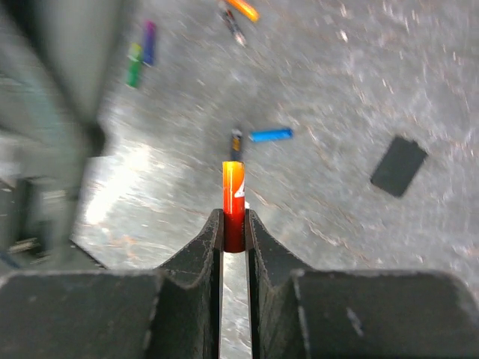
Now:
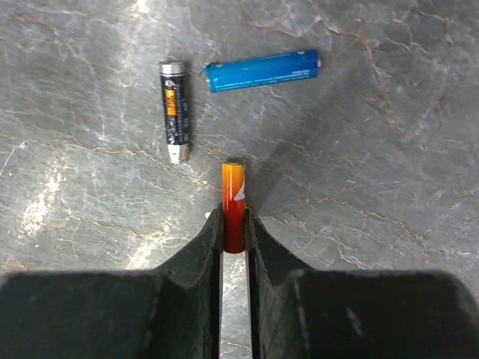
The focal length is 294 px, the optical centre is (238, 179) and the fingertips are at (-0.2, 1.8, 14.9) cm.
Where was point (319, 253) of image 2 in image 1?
[301, 228]
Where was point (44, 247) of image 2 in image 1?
[147, 226]
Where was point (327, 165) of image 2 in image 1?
[299, 177]
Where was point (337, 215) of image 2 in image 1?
[307, 203]
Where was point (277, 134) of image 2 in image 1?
[276, 162]
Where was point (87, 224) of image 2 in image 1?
[177, 209]
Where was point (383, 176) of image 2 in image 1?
[324, 182]
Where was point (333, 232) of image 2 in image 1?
[305, 214]
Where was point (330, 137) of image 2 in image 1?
[299, 163]
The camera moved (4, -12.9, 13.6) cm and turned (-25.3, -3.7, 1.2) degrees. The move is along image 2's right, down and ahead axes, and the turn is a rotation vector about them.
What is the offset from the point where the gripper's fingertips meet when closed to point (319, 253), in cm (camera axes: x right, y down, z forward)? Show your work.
Same point in image 1: (301, 228)
Lens distortion: small
With the camera's turn undone = (301, 228) rotated by (25.3, 3.7, -1.2) degrees = (323, 94)
Shift in y = 94 − 253 = -159 px
Pixels from centre = 94 − 179 = -85 px
Depth = (focal length × move down − pixels from centre × move ahead) ÷ shift = (294 × (-12.9) − (-85) × 13.6) ÷ (-159) = (-3792.6 − (-1156)) ÷ (-159) = -2636.6 ÷ (-159) = 16.6 cm
Right of the camera = (x − centre x) × depth ÷ focal length = (319 − 238) × 16.6 ÷ 294 = 4.6 cm
Down from the camera = (y − centre y) × depth ÷ focal length = (253 − 179) × 16.6 ÷ 294 = 4.2 cm
From the fingertips = (right, down, depth) − fingertips = (4.6, 4.2, 16.6) − (-0.2, 1.8, 14.9) = (4.8, 2.4, 1.7) cm
Is that point where the fingertips would close? no
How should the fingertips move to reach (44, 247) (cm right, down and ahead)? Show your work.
Same point in image 1: (147, 226)
Lens distortion: small
With the camera's turn undone = (147, 226) rotated by (25.3, 3.7, -1.2) degrees = (165, 96)
Shift in y = 96 − 247 = -151 px
Pixels from centre = 96 − 179 = -83 px
Depth = (focal length × move down − pixels from centre × move ahead) ÷ shift = (294 × (-12.9) − (-83) × 13.6) ÷ (-151) = (-3792.6 − (-1128.8)) ÷ (-151) = -2663.8 ÷ (-151) = 17.6 cm
Right of the camera ≈ -11.8 cm
Down from the camera ≈ 4.1 cm
From the fingertips = (right, down, depth) − fingertips = (-11.8, 4.1, 17.6) − (-0.2, 1.8, 14.9) = (-11.6, 2.3, 2.7) cm
Is that point where the fingertips would close? no
